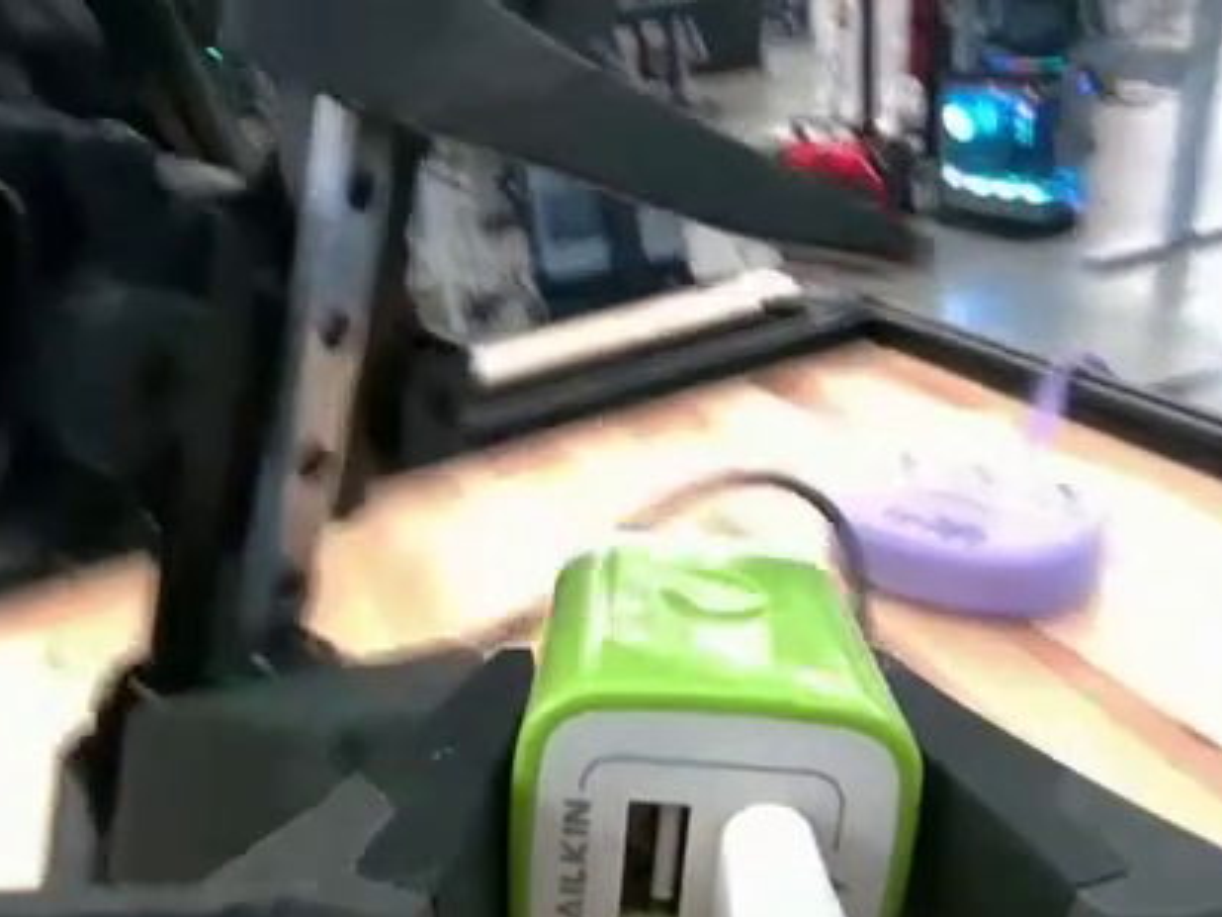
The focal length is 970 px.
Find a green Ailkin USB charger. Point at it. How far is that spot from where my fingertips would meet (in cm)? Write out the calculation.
Where the fingertips would meet: at (689, 696), depth ≈ 10.9 cm
Green Ailkin USB charger: at (710, 698), depth ≈ 7.0 cm
Forward = object depth − fingertip depth = 7.0 − 10.9 = -3.9 cm
Right of the fingertips ≈ -0.2 cm
Down from the fingertips ≈ -0.6 cm
Distance = √(forward² + right² + down²) = √((-3.9)² + (-0.2)² + (-0.6)²) = 4.0 cm
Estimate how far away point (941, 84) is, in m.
3.117
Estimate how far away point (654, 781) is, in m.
0.070
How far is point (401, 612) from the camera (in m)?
0.428
